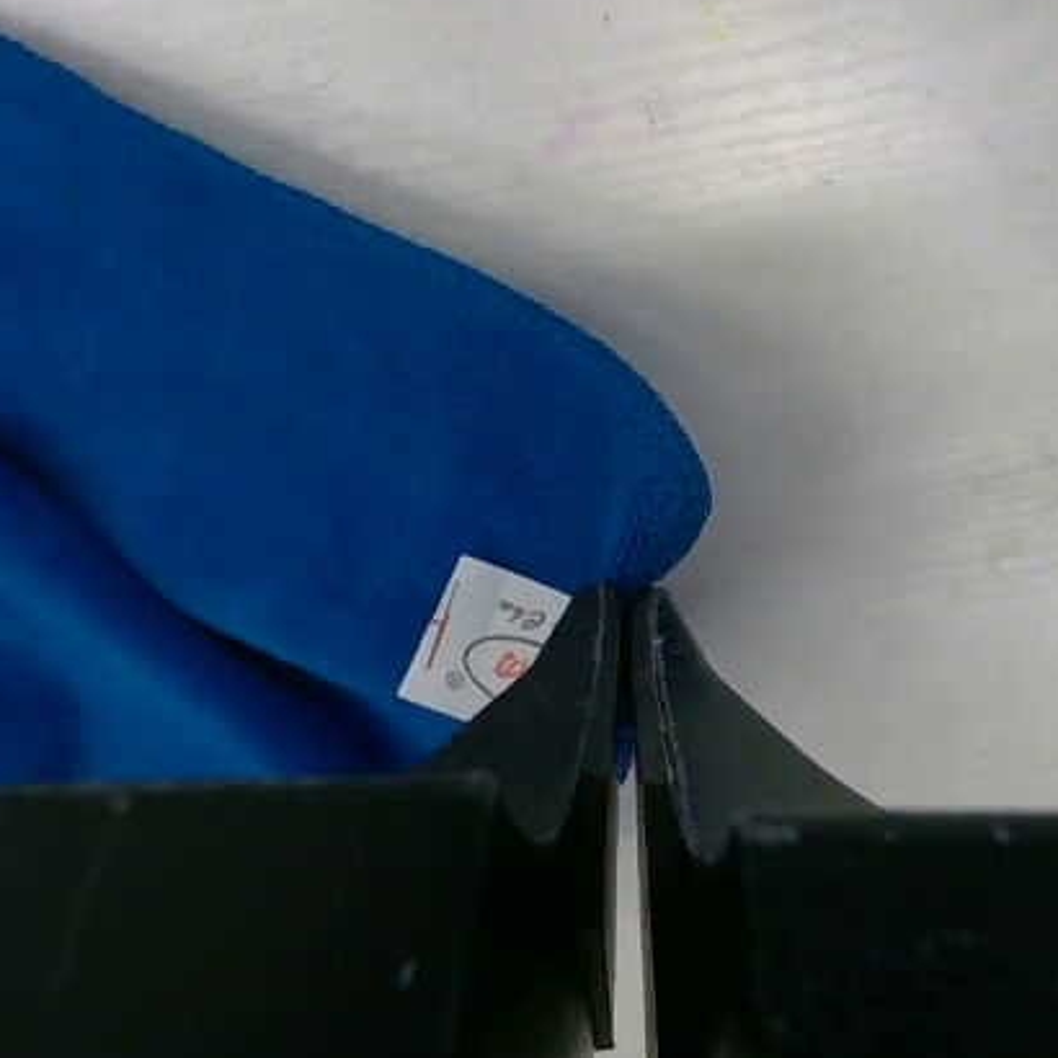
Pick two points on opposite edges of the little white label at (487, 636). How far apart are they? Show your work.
Real size ~ 3.2 cm
Endpoints: (451, 716), (517, 573)
Size in the image = sqrt((517 - 451)**2 + (716 - 573)**2) = 157 px
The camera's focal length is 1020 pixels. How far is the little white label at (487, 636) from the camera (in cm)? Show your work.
Distance = focal length * real size / size in the image = 1020 * 3.2 / 157 = 20.8 cm
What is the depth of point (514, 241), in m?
0.187
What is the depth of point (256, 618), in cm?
20.3
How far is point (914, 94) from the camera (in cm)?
17.1
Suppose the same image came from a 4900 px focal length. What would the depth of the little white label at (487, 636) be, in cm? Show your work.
Distance = focal length * real size / size in the image = 4900 * 3.2 / 157 = 99.9 cm
